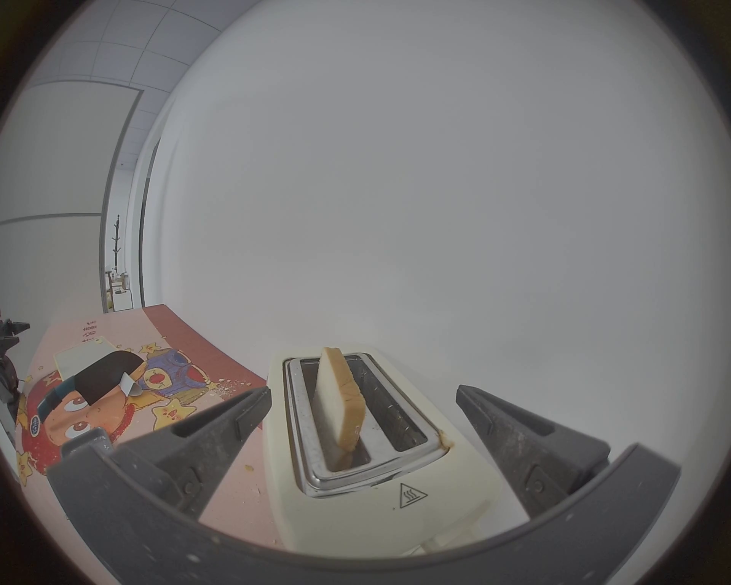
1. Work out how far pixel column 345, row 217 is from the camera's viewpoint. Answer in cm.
Approximately 25.6 cm.
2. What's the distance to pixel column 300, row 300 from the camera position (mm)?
305 mm or so.
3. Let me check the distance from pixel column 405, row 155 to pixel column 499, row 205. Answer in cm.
Close to 12.6 cm.
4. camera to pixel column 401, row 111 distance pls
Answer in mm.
Close to 205 mm.
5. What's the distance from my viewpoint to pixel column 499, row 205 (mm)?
177 mm, roughly.
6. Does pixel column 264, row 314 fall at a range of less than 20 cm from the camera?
no
